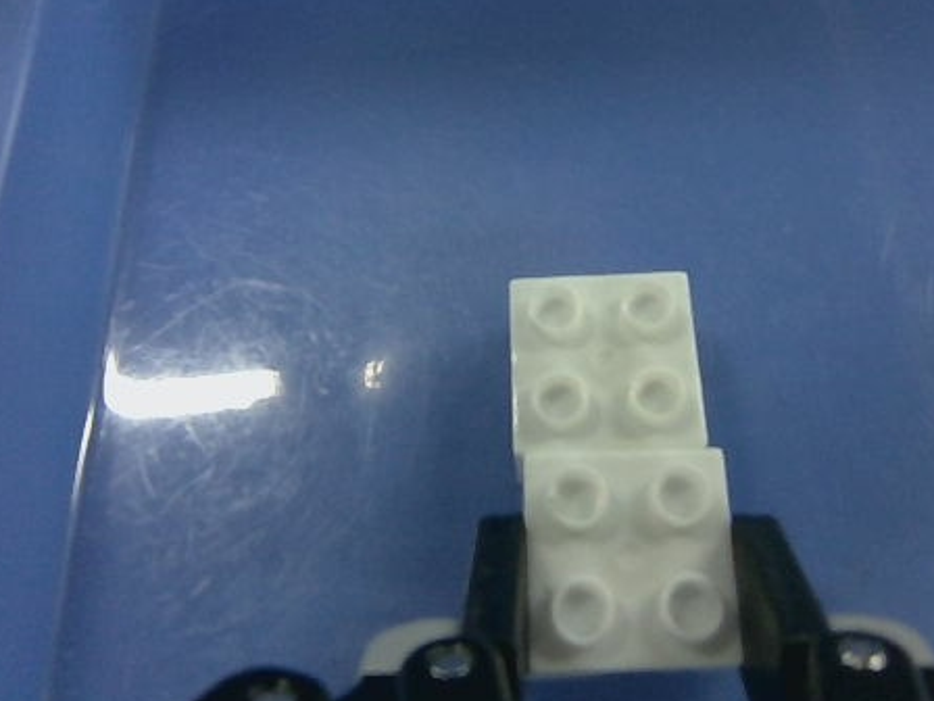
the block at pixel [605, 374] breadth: 3 centimeters
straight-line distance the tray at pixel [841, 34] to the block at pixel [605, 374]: 11 centimeters
